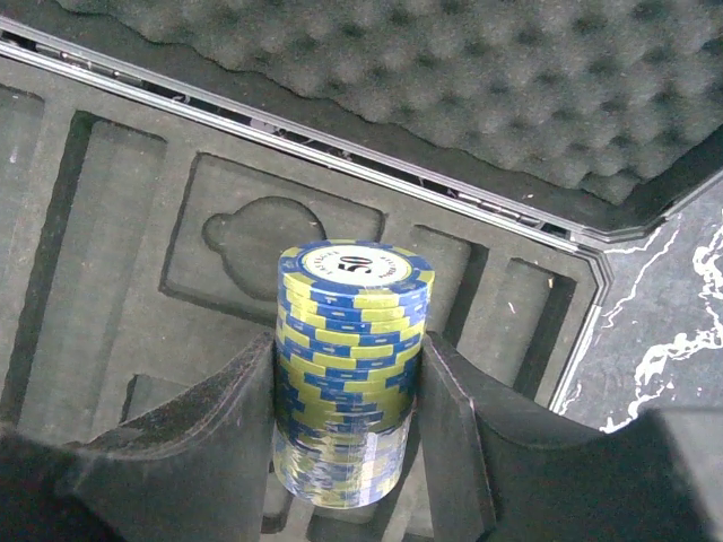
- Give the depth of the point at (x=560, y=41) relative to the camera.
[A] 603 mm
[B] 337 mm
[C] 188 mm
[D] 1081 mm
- [C]
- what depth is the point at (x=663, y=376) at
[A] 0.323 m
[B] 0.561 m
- [A]
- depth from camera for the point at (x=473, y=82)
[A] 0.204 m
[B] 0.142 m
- [A]
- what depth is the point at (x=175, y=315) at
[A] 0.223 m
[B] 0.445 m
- [A]
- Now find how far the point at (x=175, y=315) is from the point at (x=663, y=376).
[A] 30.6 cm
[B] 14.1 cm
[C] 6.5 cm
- [A]
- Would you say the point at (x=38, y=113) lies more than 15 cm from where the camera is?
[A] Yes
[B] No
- [A]
